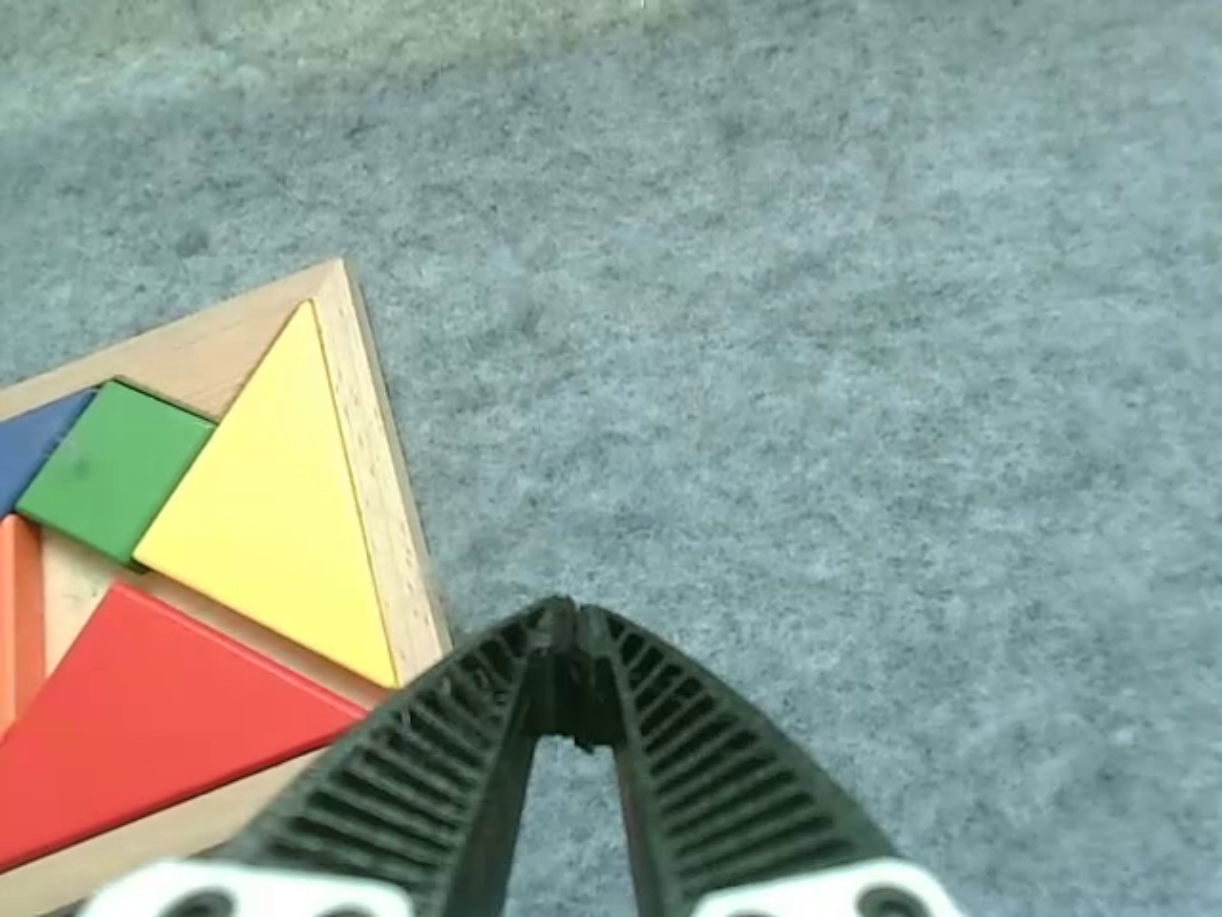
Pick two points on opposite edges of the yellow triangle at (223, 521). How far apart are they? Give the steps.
True span ~ 4.5 cm
Edge pixels: (142, 540), (353, 493)
Apparent span = sqrt((353 - 142)**2 + (540 - 493)**2) = 216 px
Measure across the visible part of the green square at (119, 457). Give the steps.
True span ~ 3.4 cm
Edge pixels: (71, 536), (156, 400)
Apparent span = sqrt((156 - 71)**2 + (536 - 400)**2) = 160 px
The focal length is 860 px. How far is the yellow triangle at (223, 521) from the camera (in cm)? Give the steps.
Depth = focal length * true span / apparent span = 860 * 4.5 / 216 = 17.9 cm
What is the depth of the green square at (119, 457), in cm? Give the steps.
Depth = focal length * true span / apparent span = 860 * 3.4 / 160 = 18.3 cm
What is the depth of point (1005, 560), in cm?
16.0
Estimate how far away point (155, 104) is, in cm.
25.5
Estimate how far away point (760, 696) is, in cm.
15.7
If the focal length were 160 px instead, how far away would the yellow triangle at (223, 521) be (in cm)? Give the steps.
Depth = focal length * true span / apparent span = 160 * 4.5 / 216 = 3.3 cm
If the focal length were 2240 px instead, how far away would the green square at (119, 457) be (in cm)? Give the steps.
Depth = focal length * true span / apparent span = 2240 * 3.4 / 160 = 47.6 cm
